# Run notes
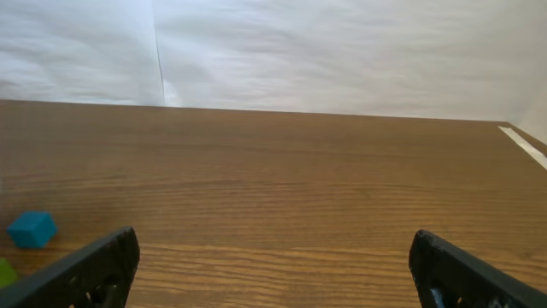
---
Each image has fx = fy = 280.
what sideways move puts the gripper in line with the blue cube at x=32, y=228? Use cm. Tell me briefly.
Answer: That's 25.3 cm to the left.
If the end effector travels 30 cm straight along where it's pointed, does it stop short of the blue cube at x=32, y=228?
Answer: No.
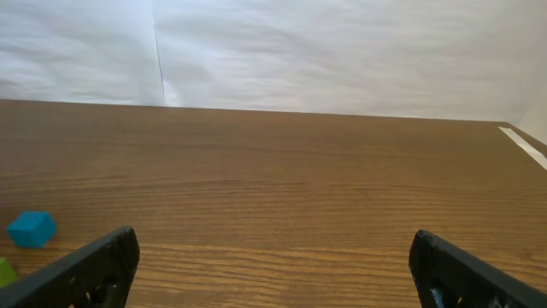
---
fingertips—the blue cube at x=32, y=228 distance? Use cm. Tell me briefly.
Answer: I estimate 31.7 cm.
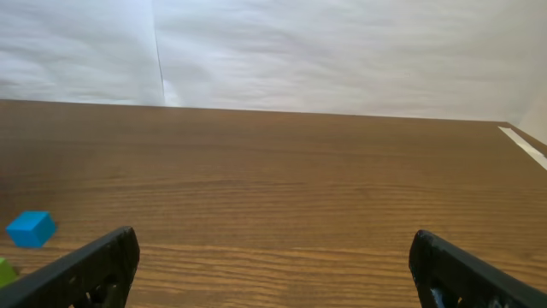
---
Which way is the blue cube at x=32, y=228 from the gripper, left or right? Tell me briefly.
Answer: Left, no doubt.
